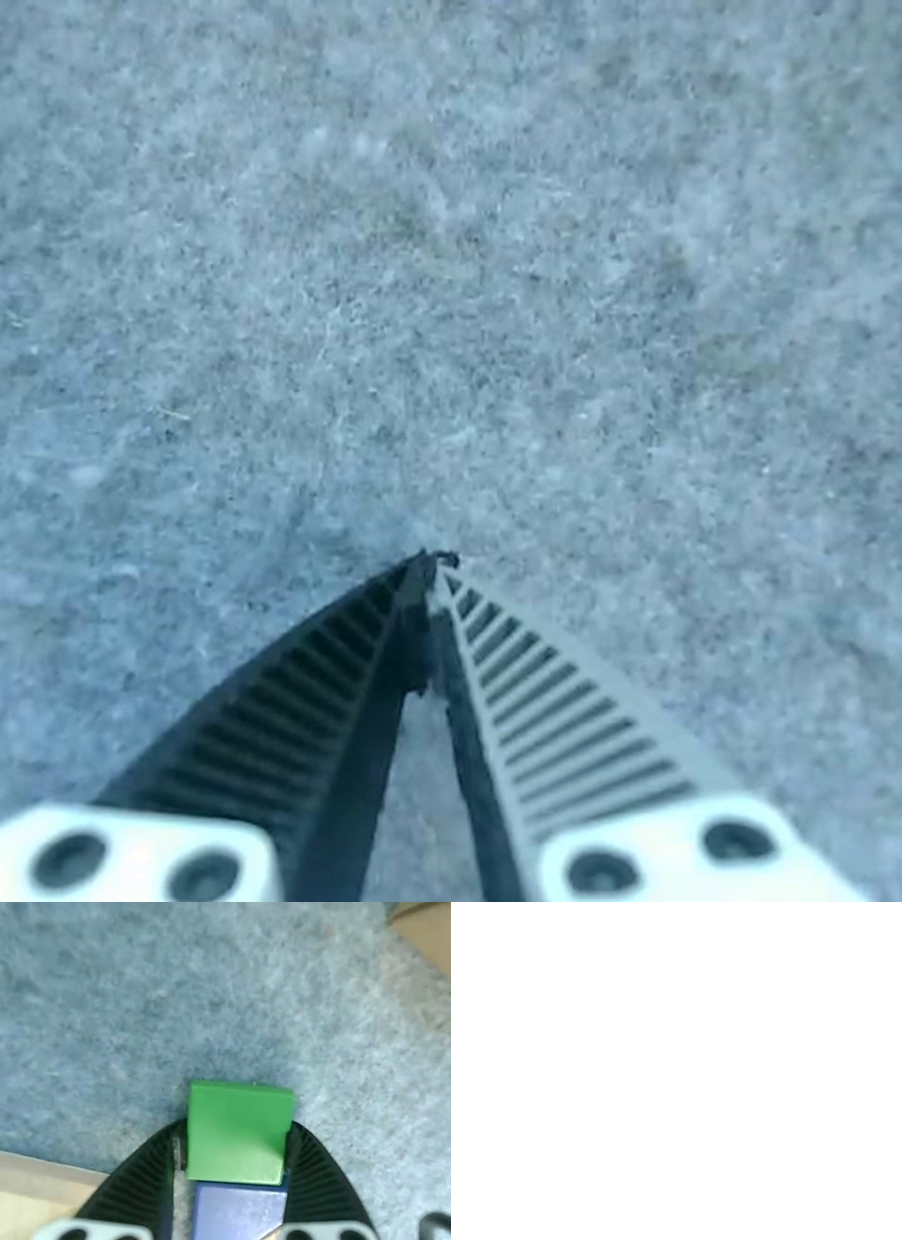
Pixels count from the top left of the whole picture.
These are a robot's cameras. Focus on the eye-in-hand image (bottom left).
Input: Where along the depth axis is the green square at [240, 1132], counting from the camera? (in cm) No need to be exact.
Output: 11 centimeters
Input: Where along the depth axis is the blue block at [236, 1212], counting from the camera? (in cm) No need to be exact.
Output: 12 centimeters
Input: Where along the depth axis is the point at [263, 1087], counting from the camera? (in cm) No need to be exact.
Output: 11 centimeters
Input: Where along the depth axis is the point at [213, 1001], counting from the camera? (in cm) No need to be exact.
Output: 11 centimeters
Input: Where along the depth axis is the point at [151, 1013], counting from the camera? (in cm) No need to be exact.
Output: 11 centimeters
